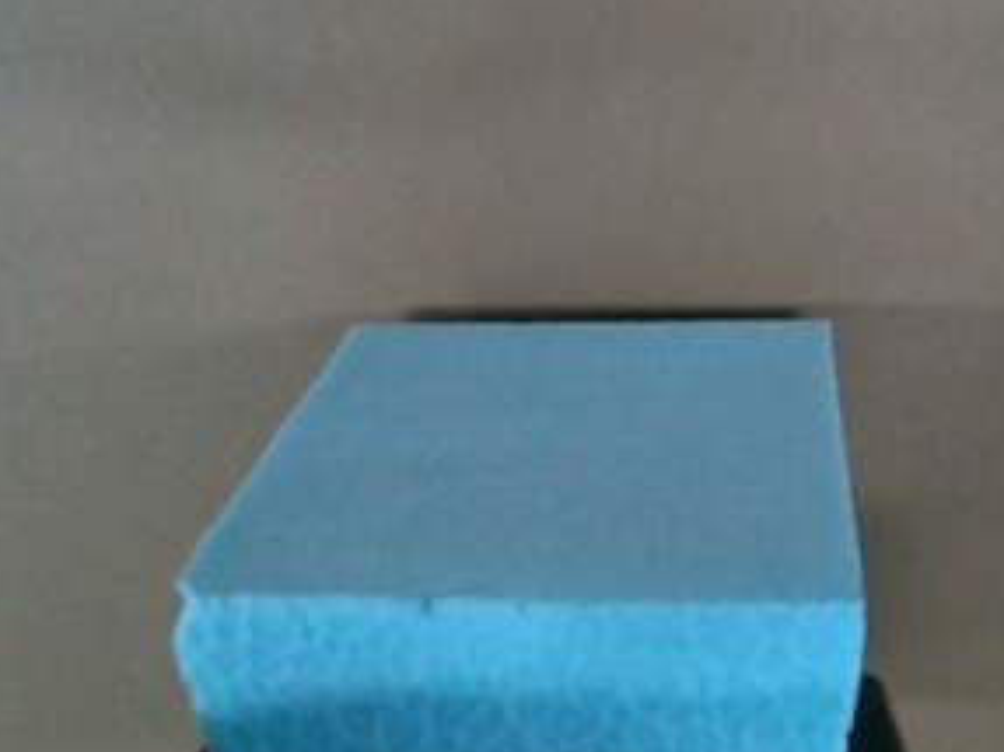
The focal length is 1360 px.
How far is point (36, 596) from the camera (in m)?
0.188
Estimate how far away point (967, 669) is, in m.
0.187
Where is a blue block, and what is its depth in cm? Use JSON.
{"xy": [522, 613], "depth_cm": 11.0}
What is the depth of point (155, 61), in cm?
15.5
